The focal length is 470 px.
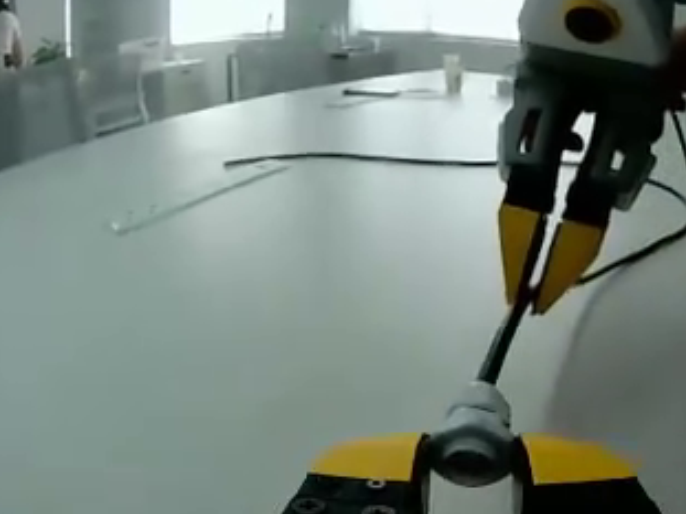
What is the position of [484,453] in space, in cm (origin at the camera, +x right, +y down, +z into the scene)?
(3.4, 5.1, 10.9)

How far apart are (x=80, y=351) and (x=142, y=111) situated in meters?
3.615

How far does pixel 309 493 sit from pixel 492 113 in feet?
3.791

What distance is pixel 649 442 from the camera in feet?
0.694

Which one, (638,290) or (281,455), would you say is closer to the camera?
(281,455)

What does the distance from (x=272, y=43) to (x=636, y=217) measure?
10.800 ft

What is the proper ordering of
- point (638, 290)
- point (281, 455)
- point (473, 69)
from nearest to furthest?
point (281, 455) → point (638, 290) → point (473, 69)

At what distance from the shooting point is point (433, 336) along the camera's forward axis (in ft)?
1.084

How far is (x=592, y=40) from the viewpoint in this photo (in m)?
0.177

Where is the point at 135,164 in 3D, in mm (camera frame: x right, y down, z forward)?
(-391, -157, 791)

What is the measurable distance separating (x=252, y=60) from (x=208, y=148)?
2.906 m

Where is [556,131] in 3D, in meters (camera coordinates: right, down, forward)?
(0.106, -0.064, 0.210)

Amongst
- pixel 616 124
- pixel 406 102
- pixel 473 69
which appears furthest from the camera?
pixel 473 69

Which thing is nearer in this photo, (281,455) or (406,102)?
(281,455)

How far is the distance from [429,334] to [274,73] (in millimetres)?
3378

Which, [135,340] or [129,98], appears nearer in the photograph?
[135,340]

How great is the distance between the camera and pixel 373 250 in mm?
456

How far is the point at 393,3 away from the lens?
9.044ft

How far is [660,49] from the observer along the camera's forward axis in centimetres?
16.1

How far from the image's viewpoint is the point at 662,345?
284 mm

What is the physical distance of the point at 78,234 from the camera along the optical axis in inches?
20.57

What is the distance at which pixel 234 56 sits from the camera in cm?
340.7

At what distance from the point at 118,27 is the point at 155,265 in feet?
18.860
